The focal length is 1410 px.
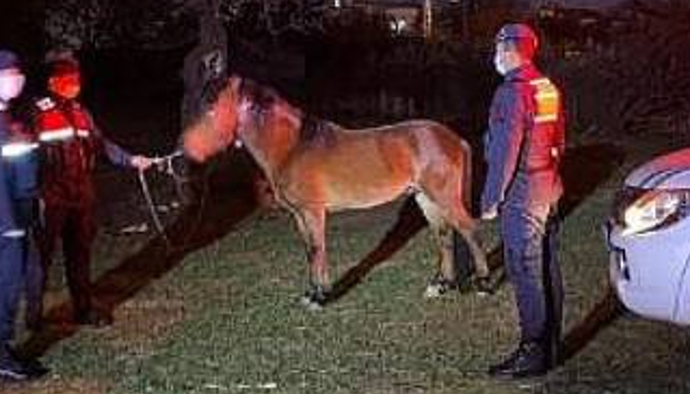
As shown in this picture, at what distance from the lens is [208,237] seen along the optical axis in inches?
543

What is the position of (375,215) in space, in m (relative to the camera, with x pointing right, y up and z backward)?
(0.33, -0.20, -15.13)

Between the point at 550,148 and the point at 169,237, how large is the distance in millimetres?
6737

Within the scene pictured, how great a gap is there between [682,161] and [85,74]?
31.5 m

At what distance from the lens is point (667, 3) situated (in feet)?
88.6

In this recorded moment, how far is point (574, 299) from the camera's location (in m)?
10.2

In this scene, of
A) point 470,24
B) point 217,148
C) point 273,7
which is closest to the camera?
point 217,148

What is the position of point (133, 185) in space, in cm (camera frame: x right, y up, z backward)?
(-265, 15, -1800)

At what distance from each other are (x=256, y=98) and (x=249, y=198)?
637 cm

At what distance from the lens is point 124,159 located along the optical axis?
9.47m

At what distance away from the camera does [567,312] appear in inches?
385

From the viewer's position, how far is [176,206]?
15598mm

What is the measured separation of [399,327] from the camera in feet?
30.4

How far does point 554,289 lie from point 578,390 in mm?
614

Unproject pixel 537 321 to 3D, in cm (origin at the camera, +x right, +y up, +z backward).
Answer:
(107, -69, -780)

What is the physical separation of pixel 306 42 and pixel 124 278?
82.8 ft

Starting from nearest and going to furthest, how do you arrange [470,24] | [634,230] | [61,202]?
1. [634,230]
2. [61,202]
3. [470,24]

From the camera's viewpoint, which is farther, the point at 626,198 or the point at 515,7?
the point at 515,7

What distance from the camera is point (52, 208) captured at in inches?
350

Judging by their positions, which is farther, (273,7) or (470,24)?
(470,24)

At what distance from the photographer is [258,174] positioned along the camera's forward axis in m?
16.8

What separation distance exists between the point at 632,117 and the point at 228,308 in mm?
15509

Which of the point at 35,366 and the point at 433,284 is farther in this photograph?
the point at 433,284
